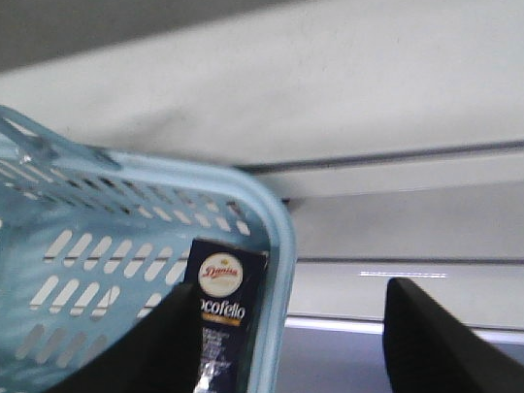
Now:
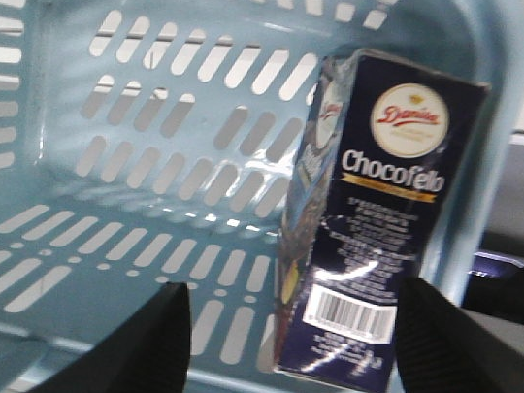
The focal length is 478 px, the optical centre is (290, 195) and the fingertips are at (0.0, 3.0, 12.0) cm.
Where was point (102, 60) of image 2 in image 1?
[52, 265]
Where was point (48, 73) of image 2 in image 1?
[7, 276]
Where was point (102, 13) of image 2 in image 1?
[57, 232]
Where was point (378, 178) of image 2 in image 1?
[203, 310]
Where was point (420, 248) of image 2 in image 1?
[235, 357]
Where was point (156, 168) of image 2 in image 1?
[83, 348]
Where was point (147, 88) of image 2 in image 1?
[84, 284]
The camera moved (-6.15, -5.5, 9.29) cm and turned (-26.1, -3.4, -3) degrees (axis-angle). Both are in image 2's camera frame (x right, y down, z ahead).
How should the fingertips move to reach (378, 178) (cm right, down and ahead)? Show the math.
Same point in image 1: (203, 310)
Lens distortion: small
Without the rotation = (203, 310) rotated by (26.1, 3.4, 3) degrees = (233, 84)
Disparity in x = 233 - 378 = -145 px
Pixels from centre = 233 - 290 = -57 px
Depth = (focal length × move right - pixels from centre × move ahead) / disparity = (478 × (-6.15) - (-57) × 9.29) / (-145) = (-2939.7 - (-529.53)) / (-145) = -2410.17 / (-145) = 16.6 cm
Right of the camera = (x - centre x) × depth / focal length = (378 - 290) × 16.6 / 478 = 3.1 cm
Down from the camera = (y - centre y) × depth / focal length = (178 - 195) × 16.6 / 478 = -0.6 cm
Offset = (right, down, depth) - fingertips = (3.1, -0.6, 16.6) - (0.0, 3.0, 12.0) = (3.1, -3.6, 4.6) cm
Between the fingers? no
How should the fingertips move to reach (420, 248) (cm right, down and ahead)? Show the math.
Same point in image 1: (235, 357)
Lens distortion: small
Without the rotation = (235, 357) rotated by (26.1, 3.4, 3) degrees = (263, 131)
Disparity in x = 263 - 420 = -157 px
Pixels from centre = 263 - 290 = -27 px
Depth = (focal length × move right - pixels from centre × move ahead) / disparity = (478 × (-6.15) - (-27) × 9.29) / (-157) = (-2939.7 - (-250.83)) / (-157) = -2688.87 / (-157) = 17.1 cm
Right of the camera = (x - centre x) × depth / focal length = (420 - 290) × 17.1 / 478 = 4.7 cm
Down from the camera = (y - centre y) × depth / focal length = (248 - 195) × 17.1 / 478 = 1.9 cm
Offset = (right, down, depth) - fingertips = (4.7, 1.9, 17.1) - (0.0, 3.0, 12.0) = (4.7, -1.1, 5.1) cm
Between the fingers? no
